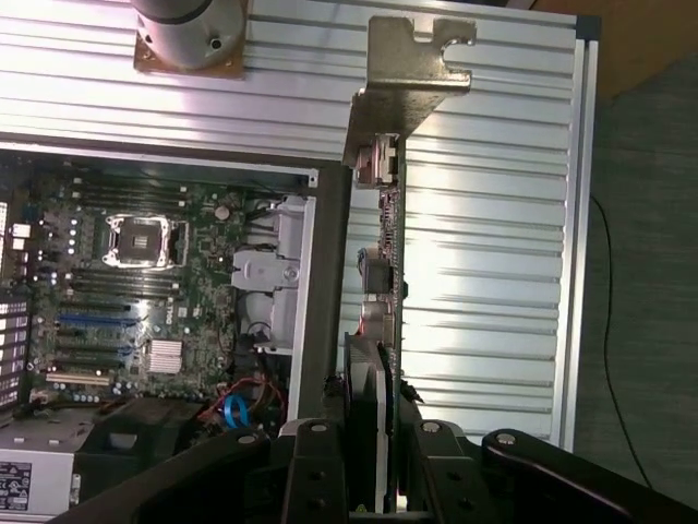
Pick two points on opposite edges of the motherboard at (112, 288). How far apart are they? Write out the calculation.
Actual size ≈ 29.1 cm
Edges: (29, 284), (235, 294)
Size in the image = √((235 - 29)² + (294 - 284)²) = 206 px
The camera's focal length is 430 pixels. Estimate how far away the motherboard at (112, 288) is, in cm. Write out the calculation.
Depth = focal length · actual size / size in the image = 430 · 29.1 / 206 = 60.7 cm
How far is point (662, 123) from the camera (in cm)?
158.0
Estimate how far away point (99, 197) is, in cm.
60.7
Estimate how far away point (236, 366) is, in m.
0.54
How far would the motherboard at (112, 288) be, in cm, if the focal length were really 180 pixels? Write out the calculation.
Depth = focal length · actual size / size in the image = 180 · 29.1 / 206 = 25.4 cm
